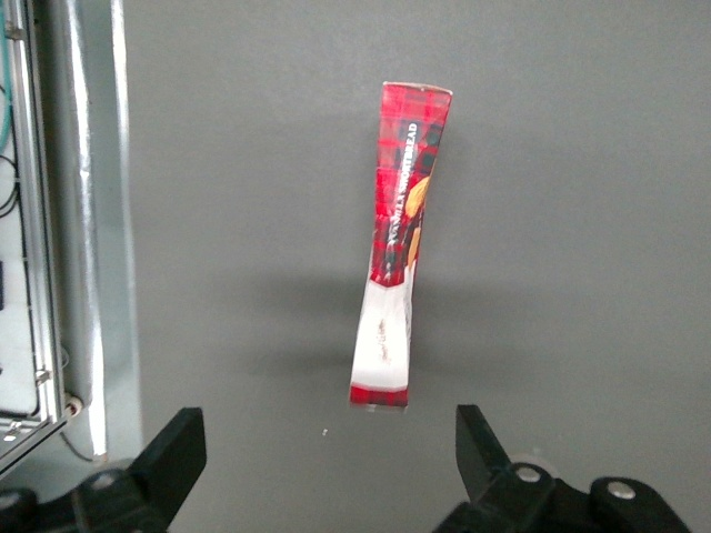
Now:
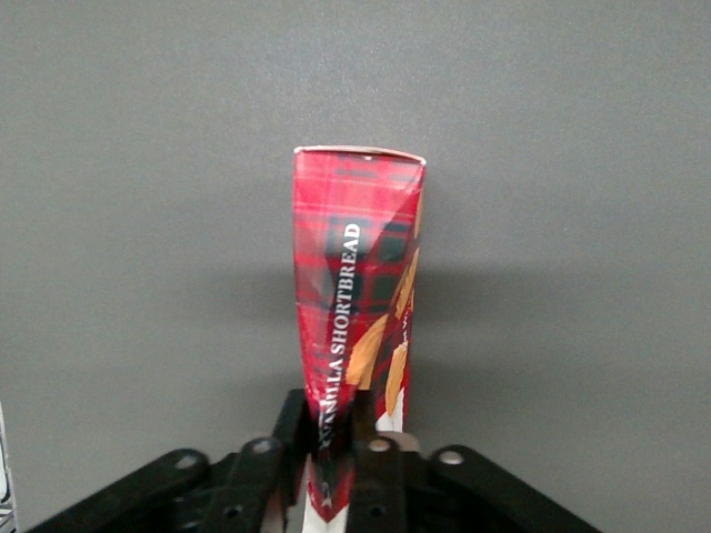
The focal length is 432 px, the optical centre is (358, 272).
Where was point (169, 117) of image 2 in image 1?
[270, 63]
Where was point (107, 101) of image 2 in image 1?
[228, 50]
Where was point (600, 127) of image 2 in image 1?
[559, 89]
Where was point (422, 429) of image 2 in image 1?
[426, 294]
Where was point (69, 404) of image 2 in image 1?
[179, 265]
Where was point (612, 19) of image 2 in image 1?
[571, 17]
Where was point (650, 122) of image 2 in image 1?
[592, 89]
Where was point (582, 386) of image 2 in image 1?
[536, 269]
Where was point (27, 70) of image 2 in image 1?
[176, 25]
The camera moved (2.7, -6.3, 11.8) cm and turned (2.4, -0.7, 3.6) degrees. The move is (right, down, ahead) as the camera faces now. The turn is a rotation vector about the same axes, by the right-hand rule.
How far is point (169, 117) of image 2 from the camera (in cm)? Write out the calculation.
In image 1: (270, 63)
Lens distortion: small
Without the rotation = (270, 63) rotated by (-2.4, 0.7, -3.6) degrees = (265, 91)
Disparity in x = 265 - 169 = 96 px
Pixels from centre = 265 - 358 = -93 px
Depth = (focal length * move right - pixels from centre * move ahead) / disparity = (432 * 2.7 - (-93) * 11.8) / 96 = (1166.4 - (-1097.4)) / 96 = 2263.8 / 96 = 23.6 cm
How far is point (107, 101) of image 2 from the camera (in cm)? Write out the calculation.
In image 1: (228, 50)
Lens distortion: small
Without the rotation = (228, 50) rotated by (-2.4, 0.7, -3.6) degrees = (223, 81)
Disparity in x = 223 - 107 = 116 px
Pixels from centre = 223 - 358 = -135 px
Depth = (focal length * move right - pixels from centre * move ahead) / disparity = (432 * 2.7 - (-135) * 11.8) / 116 = (1166.4 - (-1593)) / 116 = 2759.4 / 116 = 23.8 cm
